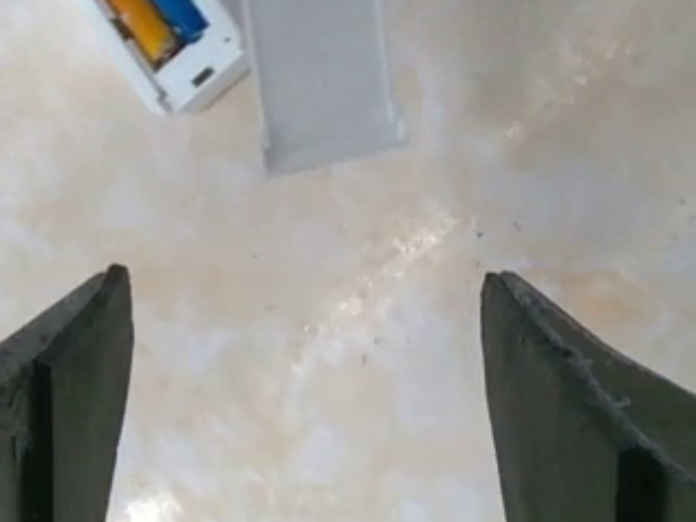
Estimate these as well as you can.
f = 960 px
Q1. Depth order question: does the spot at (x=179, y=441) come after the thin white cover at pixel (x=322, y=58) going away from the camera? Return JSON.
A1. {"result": true}

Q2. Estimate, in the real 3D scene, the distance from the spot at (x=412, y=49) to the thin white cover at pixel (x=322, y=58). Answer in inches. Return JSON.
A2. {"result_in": 4.0}

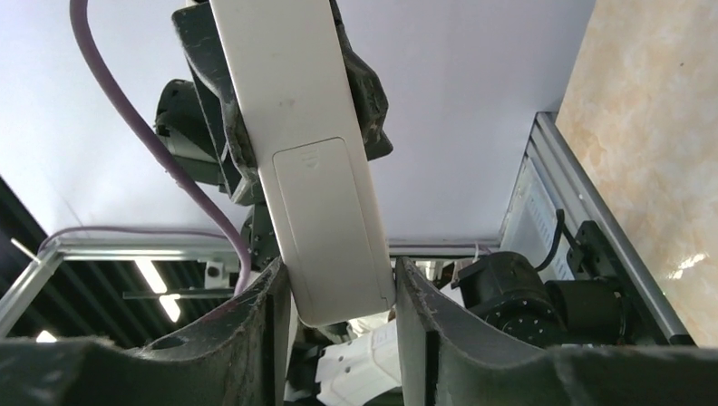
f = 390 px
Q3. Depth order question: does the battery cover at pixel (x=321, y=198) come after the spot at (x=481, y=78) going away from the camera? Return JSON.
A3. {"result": false}

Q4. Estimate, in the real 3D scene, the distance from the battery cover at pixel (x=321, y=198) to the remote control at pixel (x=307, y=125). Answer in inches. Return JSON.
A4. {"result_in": 0.9}

